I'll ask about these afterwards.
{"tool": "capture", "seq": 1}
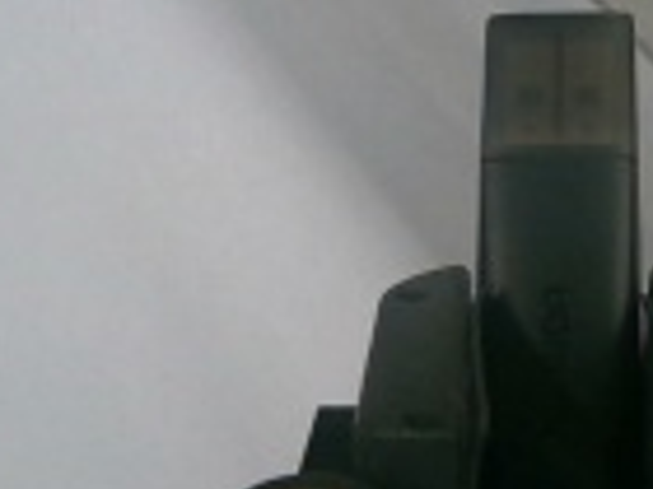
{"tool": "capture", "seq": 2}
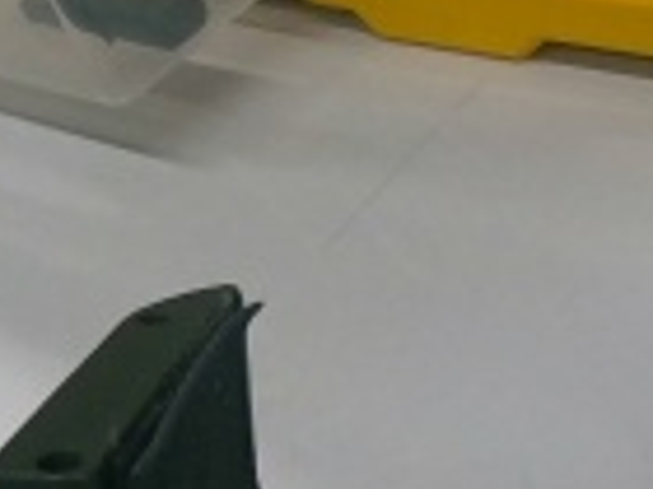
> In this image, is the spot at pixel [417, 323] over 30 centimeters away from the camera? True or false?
False.
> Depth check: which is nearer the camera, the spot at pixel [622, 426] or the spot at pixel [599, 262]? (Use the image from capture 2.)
The spot at pixel [622, 426].
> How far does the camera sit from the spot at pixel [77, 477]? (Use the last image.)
About 7.1 centimeters.
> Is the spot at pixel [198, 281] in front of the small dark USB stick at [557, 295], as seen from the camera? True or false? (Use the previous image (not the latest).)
False.
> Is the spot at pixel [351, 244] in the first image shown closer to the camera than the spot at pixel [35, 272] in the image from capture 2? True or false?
True.
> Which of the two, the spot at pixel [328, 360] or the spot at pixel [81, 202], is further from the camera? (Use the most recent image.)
The spot at pixel [81, 202].
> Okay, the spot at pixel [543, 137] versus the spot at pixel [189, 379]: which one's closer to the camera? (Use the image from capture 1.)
The spot at pixel [543, 137].
